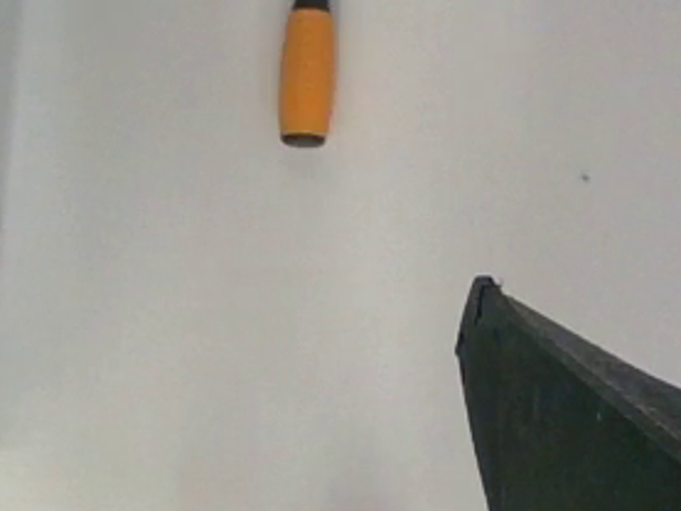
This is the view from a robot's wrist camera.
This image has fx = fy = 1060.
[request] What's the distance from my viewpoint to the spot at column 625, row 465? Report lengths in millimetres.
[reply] 103 mm.
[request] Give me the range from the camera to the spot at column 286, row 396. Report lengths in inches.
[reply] 17.5 in.
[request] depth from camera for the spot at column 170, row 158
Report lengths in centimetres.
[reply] 44.8 cm.
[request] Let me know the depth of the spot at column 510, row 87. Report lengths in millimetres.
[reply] 447 mm.
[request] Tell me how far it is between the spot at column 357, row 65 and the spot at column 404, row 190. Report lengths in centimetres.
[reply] 5.6 cm.
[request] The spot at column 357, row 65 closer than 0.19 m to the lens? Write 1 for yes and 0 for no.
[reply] 0
